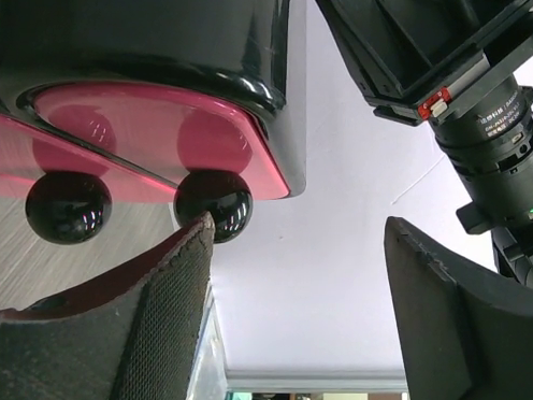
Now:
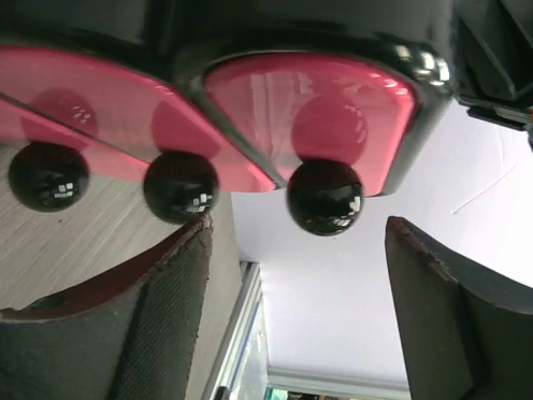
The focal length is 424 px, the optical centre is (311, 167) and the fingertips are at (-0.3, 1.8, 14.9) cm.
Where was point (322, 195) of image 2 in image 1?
[210, 203]
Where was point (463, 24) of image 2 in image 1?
[350, 30]
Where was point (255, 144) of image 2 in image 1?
[134, 161]
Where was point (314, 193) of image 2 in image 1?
[200, 202]
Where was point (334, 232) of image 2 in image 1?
[229, 237]
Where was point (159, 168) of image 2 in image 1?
[42, 189]
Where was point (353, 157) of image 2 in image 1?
[240, 166]
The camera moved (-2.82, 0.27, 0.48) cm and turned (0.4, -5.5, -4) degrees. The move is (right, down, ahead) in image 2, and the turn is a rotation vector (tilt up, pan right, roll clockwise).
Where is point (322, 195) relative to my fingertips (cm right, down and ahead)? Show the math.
Match in image 1: (210, 203)
Lens distortion: small
Corrected for the turn = (210, 203) rotated by (-0.4, 5.5, 4) degrees = (250, 200)
Parallax in x = 250 - 322 = -72 px
Pixels from centre = 250 - 311 = -61 px
Depth = (focal length * move right - pixels from centre * move ahead) / parallax = (424 * (-2.82) - (-61) * 0.48) / (-72) = (-1195.68 - (-29.28)) / (-72) = -1166.4 / (-72) = 16.2 cm
Right of the camera = (x - centre x) * depth / focal length = (322 - 311) * 16.2 / 424 = 0.4 cm
Down from the camera = (y - centre y) * depth / focal length = (195 - 167) * 16.2 / 424 = 1.1 cm
Offset = (right, down, depth) - fingertips = (0.4, 1.1, 16.2) - (-0.3, 1.8, 14.9) = (0.7, -0.7, 1.3) cm
Between the fingers? maybe
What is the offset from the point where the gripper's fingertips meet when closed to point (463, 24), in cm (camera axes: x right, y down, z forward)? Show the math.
Match in image 1: (350, 30)
Lens distortion: small
Corrected for the turn = (350, 30) rotated by (-0.4, 5.5, 4) degrees = (401, 36)
Parallax in x = 401 - 463 = -62 px
Pixels from centre = 401 - 311 = 90 px
Depth = (focal length * move right - pixels from centre * move ahead) / parallax = (424 * (-2.82) - 90 * 0.48) / (-62) = (-1195.68 - 43.2) / (-62) = -1238.88 / (-62) = 20.0 cm
Right of the camera = (x - centre x) * depth / focal length = (463 - 311) * 20.0 / 424 = 7.2 cm
Down from the camera = (y - centre y) * depth / focal length = (24 - 167) * 20.0 / 424 = -6.7 cm
Offset = (right, down, depth) - fingertips = (7.2, -6.7, 20.0) - (-0.3, 1.8, 14.9) = (7.5, -8.5, 5.1) cm
Between the fingers? no
